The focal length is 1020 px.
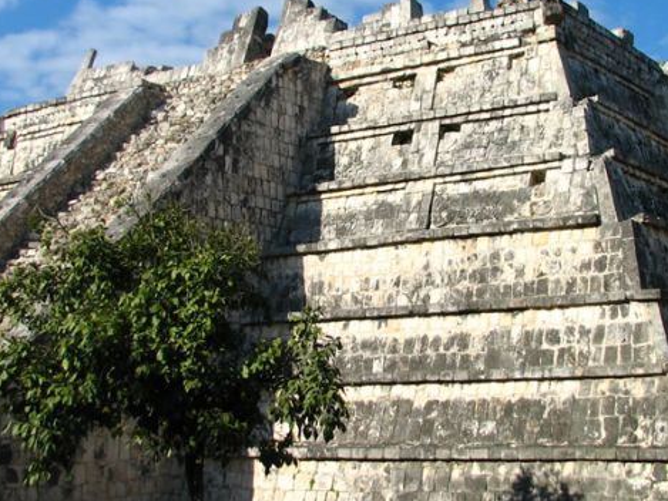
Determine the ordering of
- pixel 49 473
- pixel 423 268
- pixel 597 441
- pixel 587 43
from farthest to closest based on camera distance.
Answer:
1. pixel 587 43
2. pixel 423 268
3. pixel 597 441
4. pixel 49 473

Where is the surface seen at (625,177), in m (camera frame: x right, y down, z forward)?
(4.29, -1.08, 14.87)

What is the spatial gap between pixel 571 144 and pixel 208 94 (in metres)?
8.42

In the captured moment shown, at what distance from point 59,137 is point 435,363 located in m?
13.2

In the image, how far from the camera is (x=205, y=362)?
9.60 metres

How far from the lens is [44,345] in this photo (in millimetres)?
12586

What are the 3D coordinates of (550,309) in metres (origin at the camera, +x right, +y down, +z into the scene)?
(2.88, 0.79, 13.45)

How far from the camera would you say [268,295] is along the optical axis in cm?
1645

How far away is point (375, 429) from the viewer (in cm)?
1409

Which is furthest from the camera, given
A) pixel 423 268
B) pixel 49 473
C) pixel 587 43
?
pixel 587 43

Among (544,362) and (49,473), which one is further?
(544,362)

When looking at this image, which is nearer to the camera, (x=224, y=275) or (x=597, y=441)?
(x=224, y=275)

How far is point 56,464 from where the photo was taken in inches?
523

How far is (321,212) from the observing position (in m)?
17.4

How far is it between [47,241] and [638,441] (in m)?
7.19

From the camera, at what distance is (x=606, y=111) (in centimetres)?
1616

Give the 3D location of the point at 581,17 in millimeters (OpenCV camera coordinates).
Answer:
(4431, -4162, 18155)

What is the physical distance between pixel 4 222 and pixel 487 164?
26.6 feet

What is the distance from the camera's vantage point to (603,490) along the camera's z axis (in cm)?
1212

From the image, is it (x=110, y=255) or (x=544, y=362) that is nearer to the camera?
(x=110, y=255)

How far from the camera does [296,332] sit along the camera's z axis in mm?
10300

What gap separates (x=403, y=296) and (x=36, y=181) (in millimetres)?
7411

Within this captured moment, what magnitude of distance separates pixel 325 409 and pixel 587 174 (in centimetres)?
640
